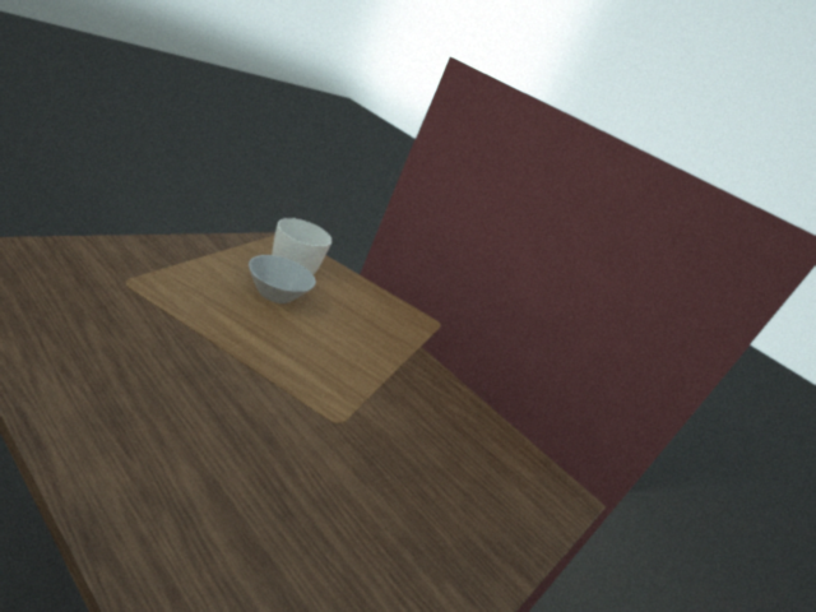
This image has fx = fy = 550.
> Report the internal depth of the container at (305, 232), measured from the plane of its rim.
7 centimetres
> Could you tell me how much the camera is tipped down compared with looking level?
26 degrees
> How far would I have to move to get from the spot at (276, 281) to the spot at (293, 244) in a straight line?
8 centimetres
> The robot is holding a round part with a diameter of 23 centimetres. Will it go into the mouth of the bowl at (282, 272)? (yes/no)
no
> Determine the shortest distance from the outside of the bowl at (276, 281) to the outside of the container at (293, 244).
3 centimetres
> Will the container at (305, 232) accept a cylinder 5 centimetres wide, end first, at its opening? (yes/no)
yes
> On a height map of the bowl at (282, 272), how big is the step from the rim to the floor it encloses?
4 centimetres
